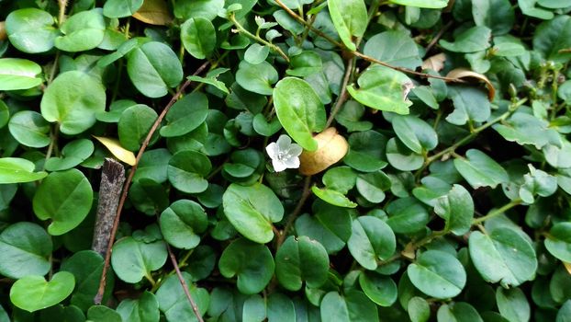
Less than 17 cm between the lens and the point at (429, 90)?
No
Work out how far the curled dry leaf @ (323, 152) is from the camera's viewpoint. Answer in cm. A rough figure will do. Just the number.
20
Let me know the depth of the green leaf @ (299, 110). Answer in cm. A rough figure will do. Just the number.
20
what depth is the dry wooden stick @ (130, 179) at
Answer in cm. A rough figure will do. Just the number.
20
